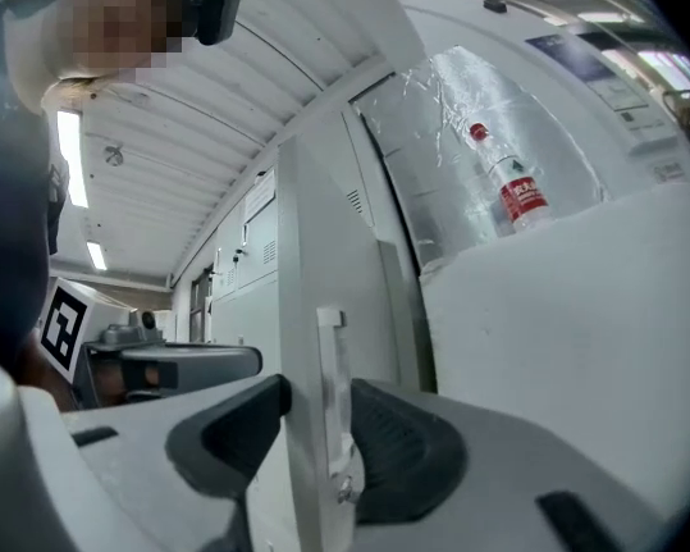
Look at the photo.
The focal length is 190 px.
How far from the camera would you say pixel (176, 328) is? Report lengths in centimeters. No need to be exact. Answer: About 305 cm.
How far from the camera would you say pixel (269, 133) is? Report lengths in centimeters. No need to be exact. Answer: About 142 cm.
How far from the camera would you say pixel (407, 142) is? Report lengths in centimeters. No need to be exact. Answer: About 44 cm.
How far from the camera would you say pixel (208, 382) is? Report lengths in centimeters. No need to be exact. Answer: About 10 cm.
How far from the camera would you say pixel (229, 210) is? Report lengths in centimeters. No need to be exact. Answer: About 197 cm.
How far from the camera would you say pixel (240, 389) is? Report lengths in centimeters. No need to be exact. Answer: About 7 cm.
